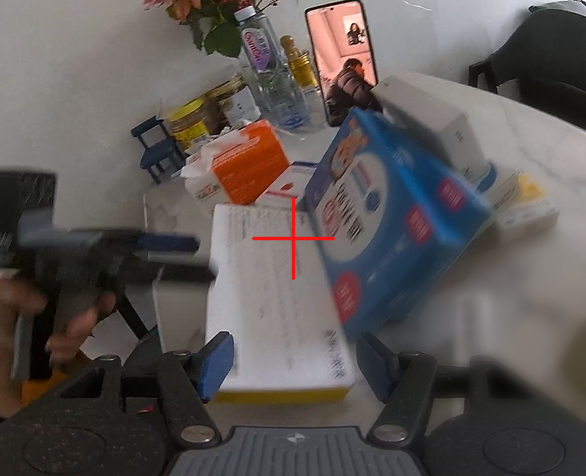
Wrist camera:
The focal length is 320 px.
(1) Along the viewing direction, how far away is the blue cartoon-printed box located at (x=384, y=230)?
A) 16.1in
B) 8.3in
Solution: B) 8.3in
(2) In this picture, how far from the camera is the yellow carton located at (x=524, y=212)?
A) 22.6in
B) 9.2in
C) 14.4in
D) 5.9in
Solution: B) 9.2in
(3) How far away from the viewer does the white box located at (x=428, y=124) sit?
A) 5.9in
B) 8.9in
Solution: B) 8.9in
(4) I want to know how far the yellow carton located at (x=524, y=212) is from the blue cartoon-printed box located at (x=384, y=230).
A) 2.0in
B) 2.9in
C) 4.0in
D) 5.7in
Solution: D) 5.7in
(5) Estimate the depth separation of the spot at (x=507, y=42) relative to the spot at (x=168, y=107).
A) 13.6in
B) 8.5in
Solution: B) 8.5in
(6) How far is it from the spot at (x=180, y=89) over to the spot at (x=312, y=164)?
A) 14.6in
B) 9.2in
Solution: A) 14.6in
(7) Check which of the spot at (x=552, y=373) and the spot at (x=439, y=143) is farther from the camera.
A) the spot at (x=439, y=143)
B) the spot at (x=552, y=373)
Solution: A) the spot at (x=439, y=143)
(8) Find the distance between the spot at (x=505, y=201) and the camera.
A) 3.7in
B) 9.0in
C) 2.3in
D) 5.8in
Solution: B) 9.0in
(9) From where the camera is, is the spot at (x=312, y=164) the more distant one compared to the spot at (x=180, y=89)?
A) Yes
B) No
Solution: B) No
